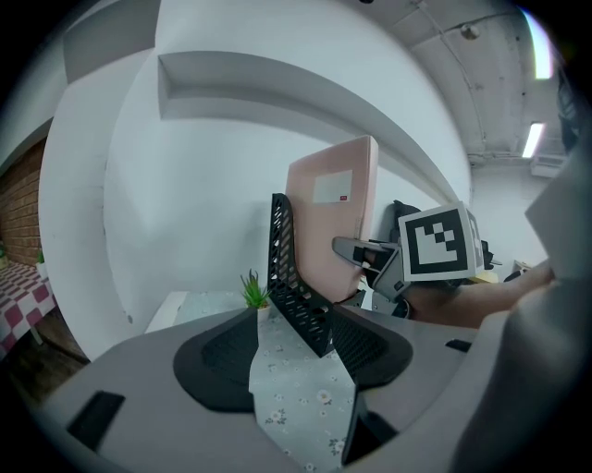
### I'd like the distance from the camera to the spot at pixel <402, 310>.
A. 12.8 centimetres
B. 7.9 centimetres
A

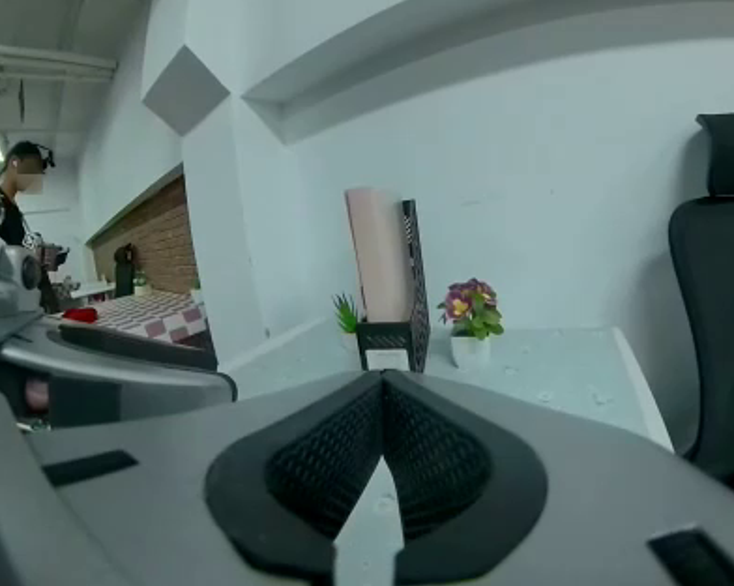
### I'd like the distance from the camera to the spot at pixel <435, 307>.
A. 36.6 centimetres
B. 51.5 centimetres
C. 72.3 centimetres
C

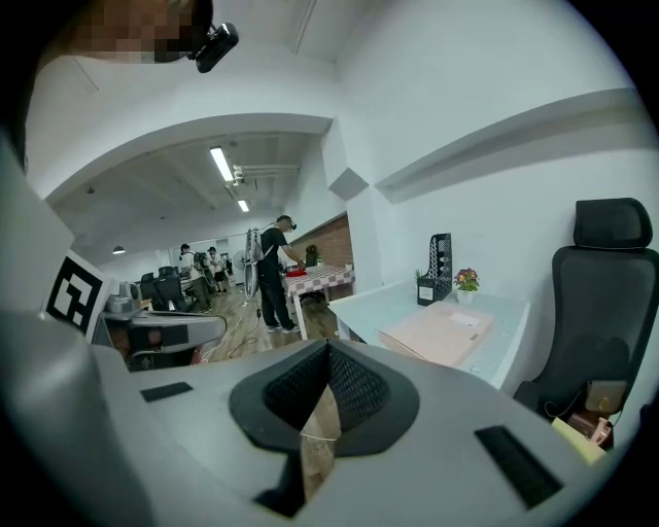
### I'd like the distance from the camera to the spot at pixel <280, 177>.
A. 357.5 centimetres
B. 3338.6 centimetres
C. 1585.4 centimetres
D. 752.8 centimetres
A

